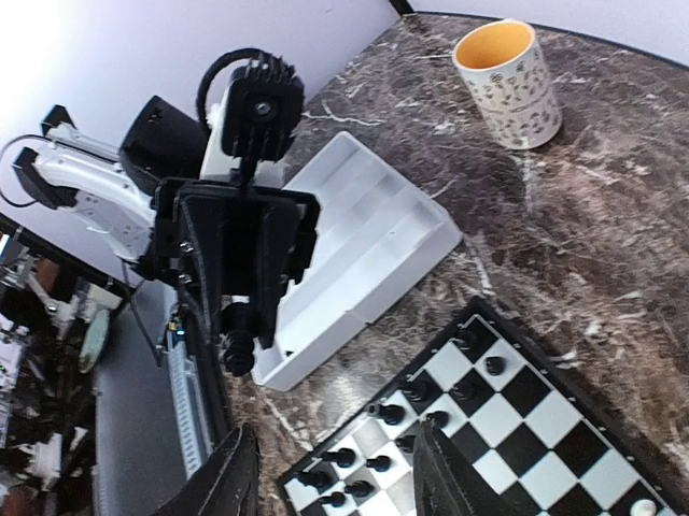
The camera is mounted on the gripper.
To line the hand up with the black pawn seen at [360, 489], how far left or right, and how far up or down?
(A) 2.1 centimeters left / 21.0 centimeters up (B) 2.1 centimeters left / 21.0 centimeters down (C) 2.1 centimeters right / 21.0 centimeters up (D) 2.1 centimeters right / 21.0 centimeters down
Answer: D
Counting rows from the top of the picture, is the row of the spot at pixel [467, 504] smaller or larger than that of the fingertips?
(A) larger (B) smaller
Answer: A
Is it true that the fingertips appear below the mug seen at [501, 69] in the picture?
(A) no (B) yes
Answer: B
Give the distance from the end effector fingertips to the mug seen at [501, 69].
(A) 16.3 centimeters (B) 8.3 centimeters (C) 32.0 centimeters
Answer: C
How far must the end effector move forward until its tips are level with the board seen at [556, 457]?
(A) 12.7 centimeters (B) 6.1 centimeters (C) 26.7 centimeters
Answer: B
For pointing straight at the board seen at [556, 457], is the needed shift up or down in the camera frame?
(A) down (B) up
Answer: A
